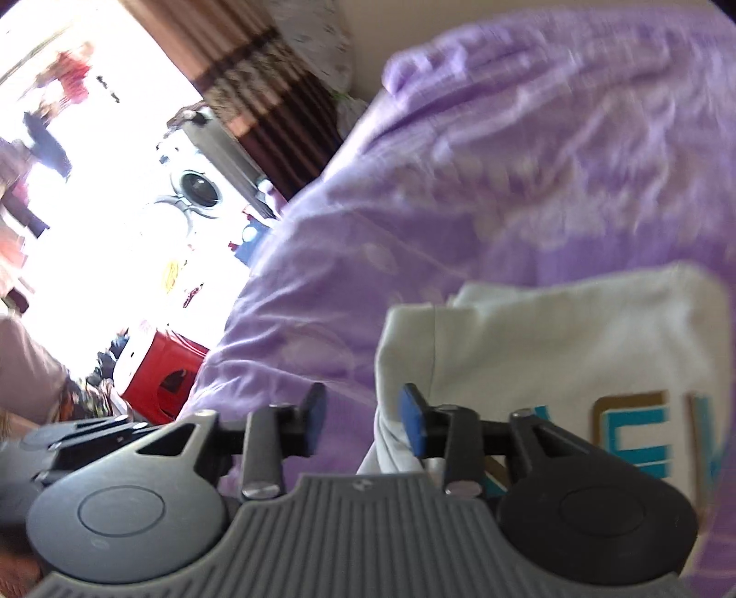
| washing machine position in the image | (198, 184) |
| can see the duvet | Yes |
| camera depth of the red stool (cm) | 94.6 |
